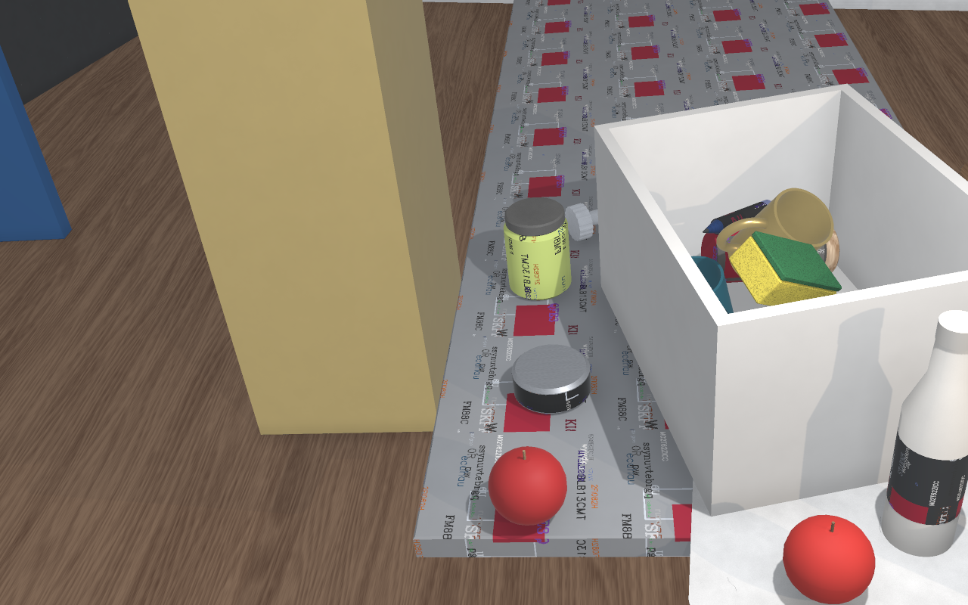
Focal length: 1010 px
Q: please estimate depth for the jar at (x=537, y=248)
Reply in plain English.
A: It's roughly 120.5 cm from the lens.
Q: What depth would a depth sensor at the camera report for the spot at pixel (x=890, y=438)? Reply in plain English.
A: Around 91.7 cm.
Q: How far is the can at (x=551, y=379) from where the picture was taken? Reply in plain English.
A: Depth: 107.1 cm.
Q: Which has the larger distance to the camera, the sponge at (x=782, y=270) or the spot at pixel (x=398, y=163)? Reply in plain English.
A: the spot at pixel (x=398, y=163)
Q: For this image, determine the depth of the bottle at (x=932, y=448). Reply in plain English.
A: The camera is 80.7 cm from the bottle at (x=932, y=448).
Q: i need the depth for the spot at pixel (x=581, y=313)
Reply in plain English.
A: 122.3 cm.
